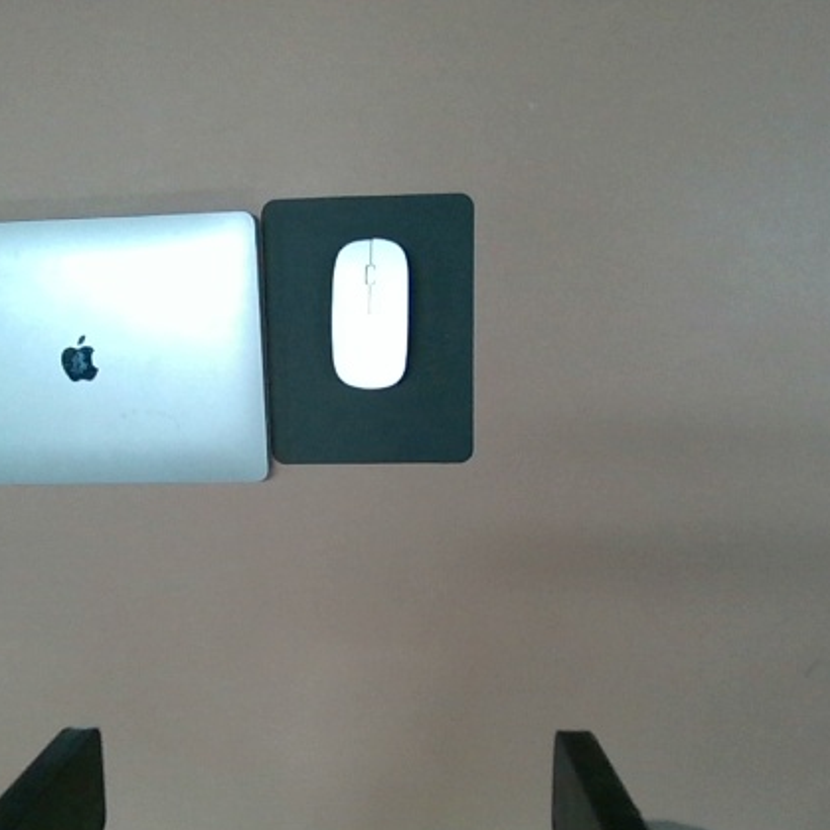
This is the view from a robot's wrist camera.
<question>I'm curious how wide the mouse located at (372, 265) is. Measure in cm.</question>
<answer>about 6.0cm</answer>
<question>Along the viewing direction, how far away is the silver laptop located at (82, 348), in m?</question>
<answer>about 0.618m</answer>
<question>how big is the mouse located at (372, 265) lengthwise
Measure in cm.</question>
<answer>about 11.4cm</answer>
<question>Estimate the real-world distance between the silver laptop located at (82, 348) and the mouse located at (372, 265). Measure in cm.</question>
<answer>about 24.4cm</answer>
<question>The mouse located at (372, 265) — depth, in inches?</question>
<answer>about 23.2in</answer>
